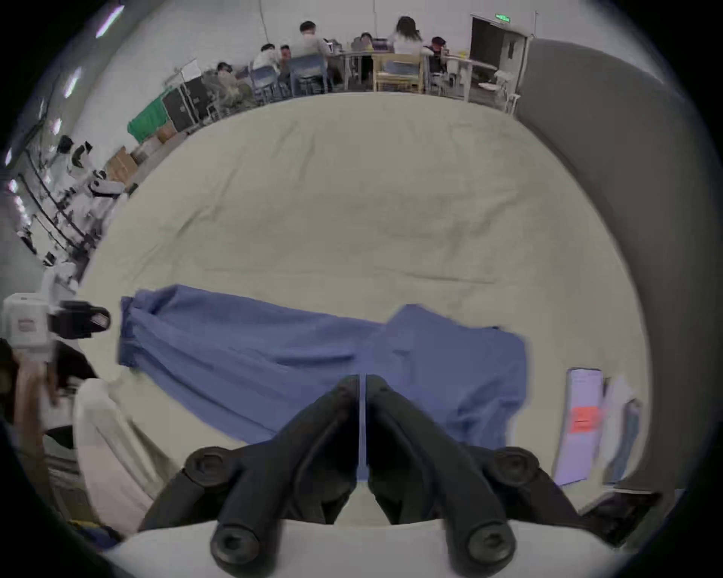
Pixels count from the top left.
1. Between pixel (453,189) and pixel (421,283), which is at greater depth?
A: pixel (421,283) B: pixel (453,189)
B
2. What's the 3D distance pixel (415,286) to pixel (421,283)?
9 mm
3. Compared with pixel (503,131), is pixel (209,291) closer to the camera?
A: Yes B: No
A
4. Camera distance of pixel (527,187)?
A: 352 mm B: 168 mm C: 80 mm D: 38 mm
A
